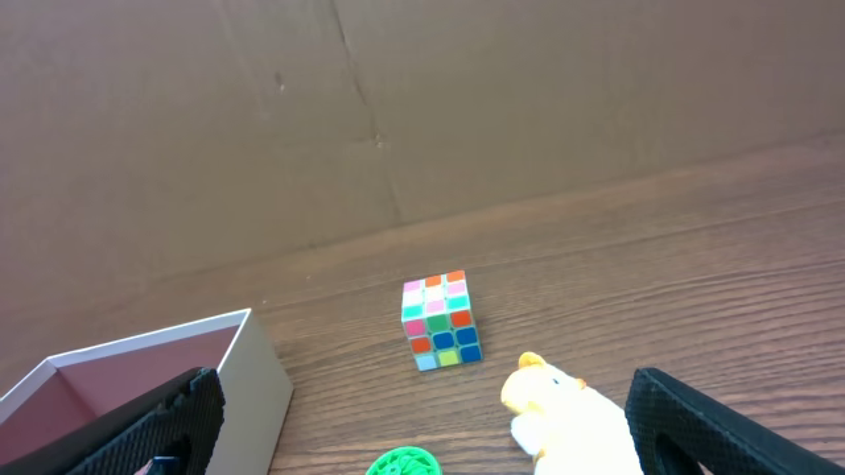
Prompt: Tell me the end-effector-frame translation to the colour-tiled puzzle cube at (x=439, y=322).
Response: 1.5 cm right / 13.3 cm down / 20.9 cm forward

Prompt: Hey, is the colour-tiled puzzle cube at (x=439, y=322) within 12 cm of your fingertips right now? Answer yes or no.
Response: no

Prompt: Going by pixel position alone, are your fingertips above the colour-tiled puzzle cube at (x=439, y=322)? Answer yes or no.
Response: no

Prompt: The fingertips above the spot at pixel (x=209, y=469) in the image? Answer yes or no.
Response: yes

